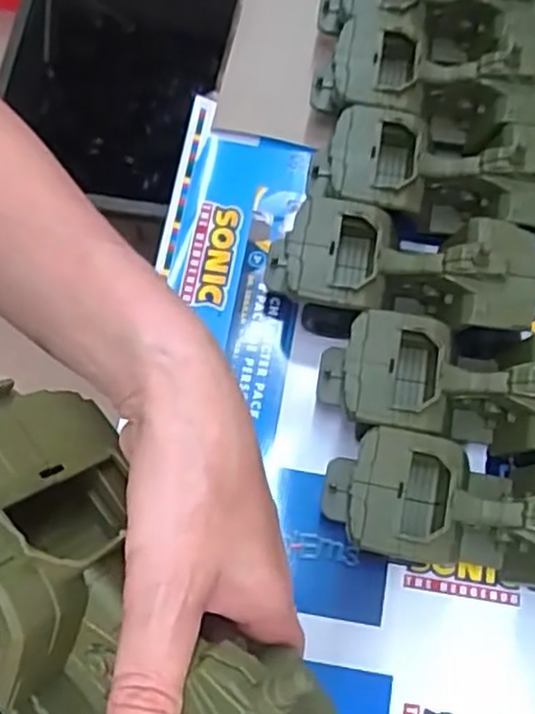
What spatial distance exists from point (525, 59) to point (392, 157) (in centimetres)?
11.3

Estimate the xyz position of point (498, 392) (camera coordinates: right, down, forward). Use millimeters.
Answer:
(149, 24, 463)

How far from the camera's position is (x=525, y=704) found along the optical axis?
458mm

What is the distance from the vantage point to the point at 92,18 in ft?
4.001

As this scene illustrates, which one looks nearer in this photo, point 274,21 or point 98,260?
point 98,260

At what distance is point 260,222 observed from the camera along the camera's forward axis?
0.580 metres

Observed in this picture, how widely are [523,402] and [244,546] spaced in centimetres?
29.2

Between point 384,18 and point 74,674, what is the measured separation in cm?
50.7

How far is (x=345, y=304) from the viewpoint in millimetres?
487

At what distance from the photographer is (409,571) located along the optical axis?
486mm

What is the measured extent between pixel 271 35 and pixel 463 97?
195mm

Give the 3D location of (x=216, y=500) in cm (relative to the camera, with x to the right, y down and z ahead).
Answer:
(-1.5, 4.4, 21.7)

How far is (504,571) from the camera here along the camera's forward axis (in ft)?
1.511

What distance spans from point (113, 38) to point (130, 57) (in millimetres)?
40

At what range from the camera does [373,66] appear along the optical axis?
0.541m

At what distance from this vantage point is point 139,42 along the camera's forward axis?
4.004ft

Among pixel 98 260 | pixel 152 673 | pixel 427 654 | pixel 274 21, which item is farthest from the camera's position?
pixel 274 21

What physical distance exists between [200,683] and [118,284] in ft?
0.424

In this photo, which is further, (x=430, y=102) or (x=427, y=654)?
(x=430, y=102)

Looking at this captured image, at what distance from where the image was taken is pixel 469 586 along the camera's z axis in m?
0.483

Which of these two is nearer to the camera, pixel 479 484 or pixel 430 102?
pixel 479 484

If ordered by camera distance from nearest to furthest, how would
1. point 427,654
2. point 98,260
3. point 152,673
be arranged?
point 152,673, point 98,260, point 427,654

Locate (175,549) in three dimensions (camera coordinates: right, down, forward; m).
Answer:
(-0.027, 0.057, 0.211)
